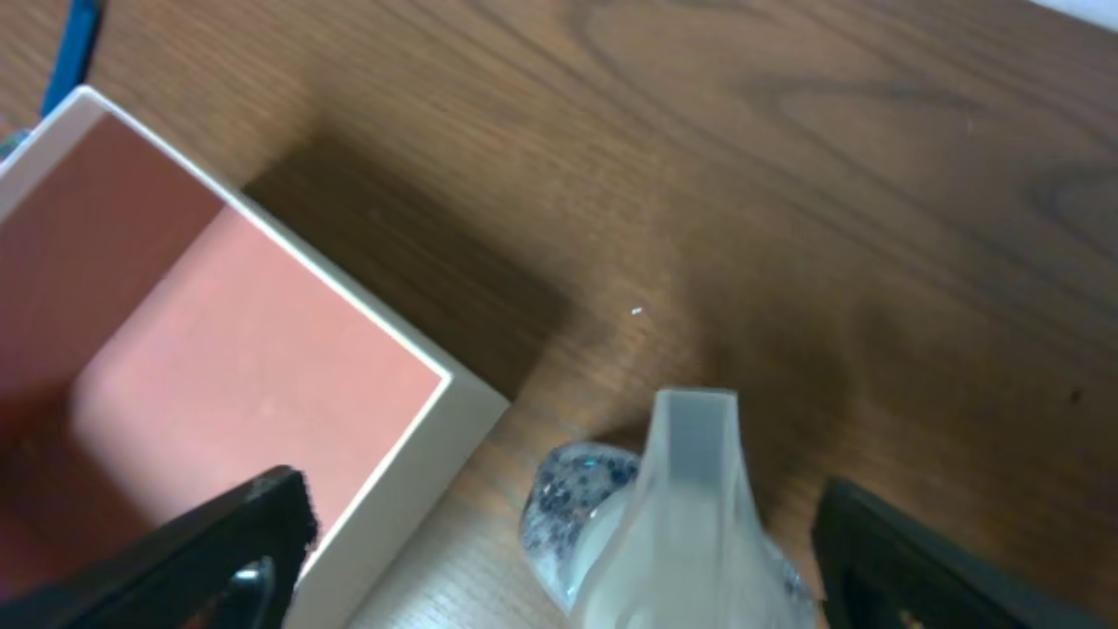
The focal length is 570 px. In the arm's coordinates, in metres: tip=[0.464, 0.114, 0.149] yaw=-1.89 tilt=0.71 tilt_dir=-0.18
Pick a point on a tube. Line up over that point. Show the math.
Tube: at (690, 490)
Spot straight below the gripper: (577, 504)
Gap right in the image: about 0.022 m
Gap up in the image: about 0.005 m
Image right, in the arm's axes = (cos(yaw), sin(yaw)) = (cos(-1.89), sin(-1.89)) = (-0.314, -0.949)
Image up, in the arm's axes = (-sin(yaw), cos(yaw)) = (0.949, -0.314)
Move = gap right * image right + gap up * image up = 0.022 * (-0.314, -0.949) + 0.005 * (0.949, -0.314) = (-0.002, -0.022) m
Target = tip + move = (0.464, 0.114) + (-0.002, -0.022) = (0.462, 0.092) m
Length of the move = sqrt((-0.002)^2 + (-0.022)^2) = 0.022 m
Lined up before moving (within 0.02 m)? 0.022 >= 0.02, so no
